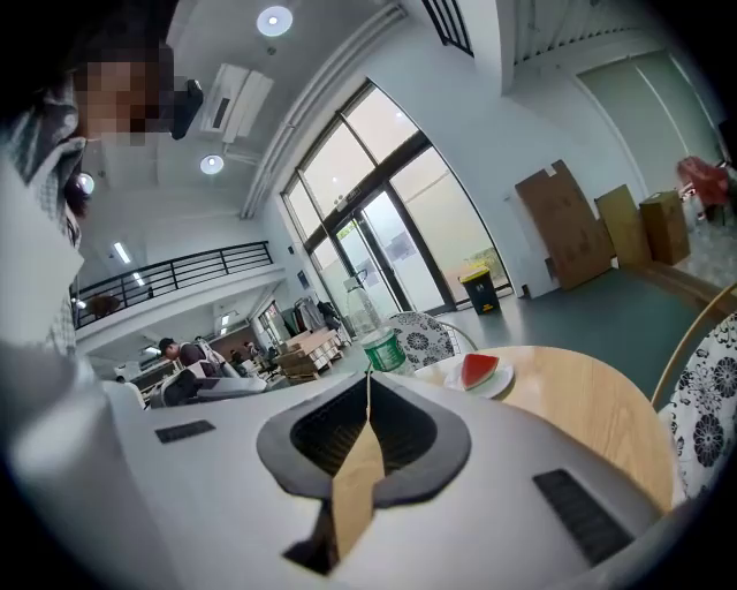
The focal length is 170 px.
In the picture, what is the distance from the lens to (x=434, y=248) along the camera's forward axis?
8.242ft

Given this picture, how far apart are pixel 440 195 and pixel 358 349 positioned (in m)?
3.065

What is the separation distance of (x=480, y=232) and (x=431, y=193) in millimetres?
901

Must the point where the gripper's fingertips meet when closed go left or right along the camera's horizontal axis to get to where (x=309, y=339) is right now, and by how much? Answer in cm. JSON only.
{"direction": "left", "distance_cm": 106.6}

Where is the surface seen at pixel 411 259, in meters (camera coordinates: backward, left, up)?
(-2.789, -0.720, 0.491)

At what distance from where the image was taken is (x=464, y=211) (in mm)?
2096

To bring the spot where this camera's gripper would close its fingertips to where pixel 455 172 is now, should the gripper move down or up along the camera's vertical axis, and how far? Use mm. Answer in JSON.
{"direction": "up", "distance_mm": 1488}

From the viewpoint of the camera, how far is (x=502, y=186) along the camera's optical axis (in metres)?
1.498

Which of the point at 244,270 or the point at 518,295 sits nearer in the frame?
the point at 518,295

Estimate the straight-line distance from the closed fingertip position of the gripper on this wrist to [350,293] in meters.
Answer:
0.294

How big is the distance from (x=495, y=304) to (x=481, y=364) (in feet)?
6.827

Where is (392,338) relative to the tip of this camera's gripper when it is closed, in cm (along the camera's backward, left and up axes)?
(-26.6, -6.0, -5.4)

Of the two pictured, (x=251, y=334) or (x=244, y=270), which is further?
(x=251, y=334)

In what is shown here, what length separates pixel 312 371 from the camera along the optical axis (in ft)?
9.181

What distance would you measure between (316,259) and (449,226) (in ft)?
10.080

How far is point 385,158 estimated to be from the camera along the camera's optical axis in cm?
240.7

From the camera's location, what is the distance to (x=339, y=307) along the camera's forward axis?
13.792 ft

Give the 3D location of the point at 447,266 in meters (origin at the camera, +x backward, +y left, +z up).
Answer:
(-2.493, -1.206, 0.348)

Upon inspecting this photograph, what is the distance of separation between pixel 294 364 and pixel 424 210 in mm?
3537

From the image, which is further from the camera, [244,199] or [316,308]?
[244,199]

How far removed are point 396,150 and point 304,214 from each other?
2665 millimetres

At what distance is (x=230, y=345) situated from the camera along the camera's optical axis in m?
5.806

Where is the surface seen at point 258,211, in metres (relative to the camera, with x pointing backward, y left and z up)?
(-4.520, 3.311, 2.373)

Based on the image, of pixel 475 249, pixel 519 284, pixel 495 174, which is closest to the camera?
pixel 495 174

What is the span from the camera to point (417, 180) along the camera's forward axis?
2322 mm

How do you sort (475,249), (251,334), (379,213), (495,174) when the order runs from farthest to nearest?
1. (251,334)
2. (379,213)
3. (475,249)
4. (495,174)

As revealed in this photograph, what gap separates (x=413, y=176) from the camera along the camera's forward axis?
233.1 centimetres
